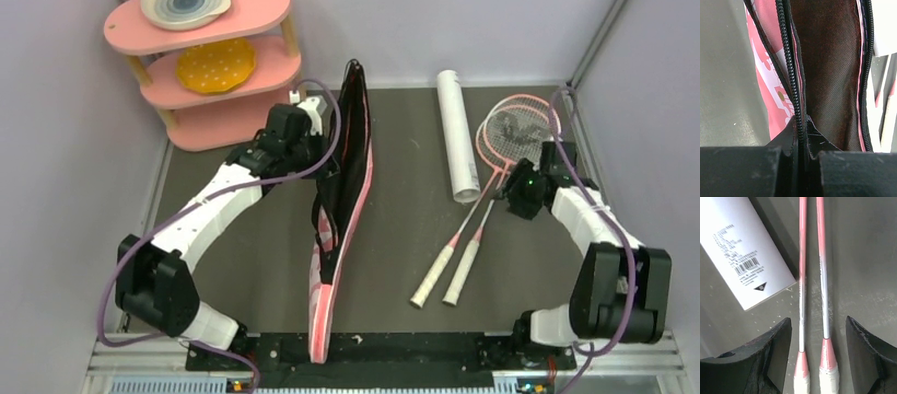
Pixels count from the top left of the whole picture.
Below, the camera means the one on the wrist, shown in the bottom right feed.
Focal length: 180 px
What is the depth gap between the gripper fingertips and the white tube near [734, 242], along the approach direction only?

63 mm

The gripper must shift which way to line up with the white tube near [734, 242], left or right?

left

